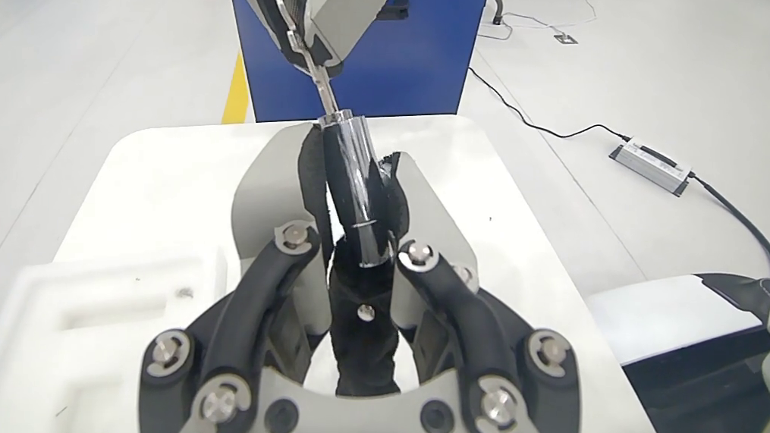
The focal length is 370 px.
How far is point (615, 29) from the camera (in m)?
2.62
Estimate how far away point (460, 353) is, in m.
0.07
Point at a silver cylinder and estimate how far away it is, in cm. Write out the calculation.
Pixel: (353, 177)
Endpoints: (338, 111), (376, 264)
Apparent size = sqrt((376 - 338)**2 + (264 - 111)**2) = 158 px
Actual size ~ 5.1 cm
Distance = focal length * actual size / apparent size = 370 * 5.1 / 158 = 11.9 cm
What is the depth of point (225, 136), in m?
0.58
